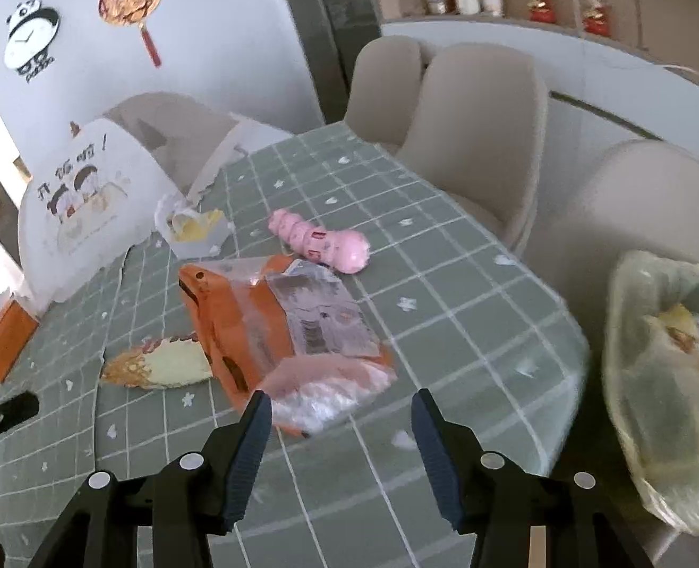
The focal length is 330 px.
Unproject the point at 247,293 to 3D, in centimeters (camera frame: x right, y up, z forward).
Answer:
(-7.6, -0.6, 23.8)

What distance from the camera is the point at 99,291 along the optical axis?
15.46 inches

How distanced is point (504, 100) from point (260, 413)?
82.0cm

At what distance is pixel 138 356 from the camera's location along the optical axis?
0.242 m

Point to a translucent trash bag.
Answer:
(685, 383)

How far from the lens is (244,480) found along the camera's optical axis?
0.076 metres

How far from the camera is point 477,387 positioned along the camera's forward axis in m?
0.199

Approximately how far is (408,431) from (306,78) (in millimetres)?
2165

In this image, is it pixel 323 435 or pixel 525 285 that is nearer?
pixel 323 435

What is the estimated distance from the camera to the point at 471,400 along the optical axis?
194 mm

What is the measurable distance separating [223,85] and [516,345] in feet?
6.716

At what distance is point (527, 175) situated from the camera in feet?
2.125

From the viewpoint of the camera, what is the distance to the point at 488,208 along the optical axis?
0.842 metres

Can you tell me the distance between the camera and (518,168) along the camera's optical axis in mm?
669

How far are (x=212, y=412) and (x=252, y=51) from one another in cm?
205.0

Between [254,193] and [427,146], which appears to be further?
[427,146]

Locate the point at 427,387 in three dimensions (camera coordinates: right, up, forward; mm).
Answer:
(53, -68, 208)

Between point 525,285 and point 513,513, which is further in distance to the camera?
point 525,285
